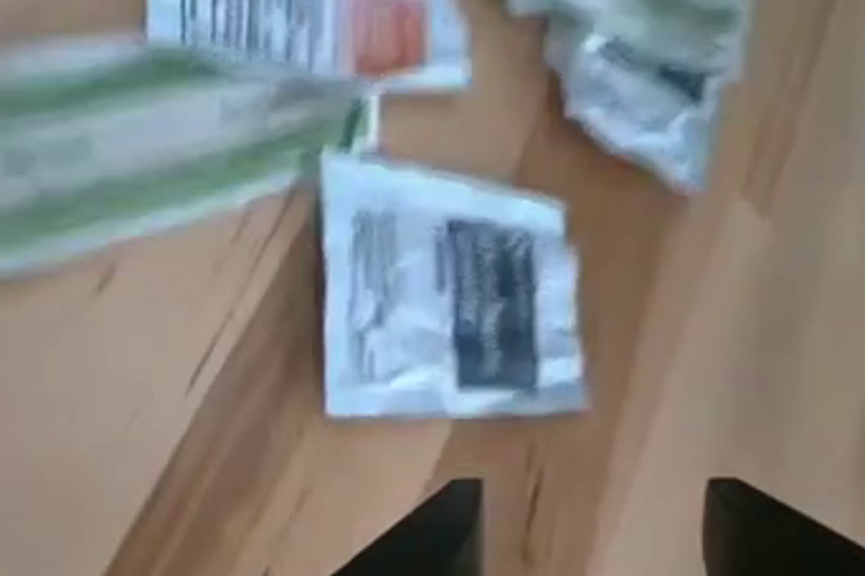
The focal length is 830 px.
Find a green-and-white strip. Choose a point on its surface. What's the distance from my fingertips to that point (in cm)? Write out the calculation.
Where the fingertips would meet: pixel (606, 513), depth ≈ 10.9 cm
Green-and-white strip: pixel (107, 153), depth ≈ 14.0 cm
Forward = object depth - fingertip depth = 14.0 - 10.9 = 3.1 cm
Right of the fingertips ≈ -8.2 cm
Down from the fingertips ≈ -5.6 cm
Straight-line distance = √(forward² + right² + down²) = √(3.1² + (-8.2)² + (-5.6)²) = 10.4 cm
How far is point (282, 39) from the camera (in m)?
0.15
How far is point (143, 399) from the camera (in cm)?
13.9
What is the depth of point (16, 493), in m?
0.13
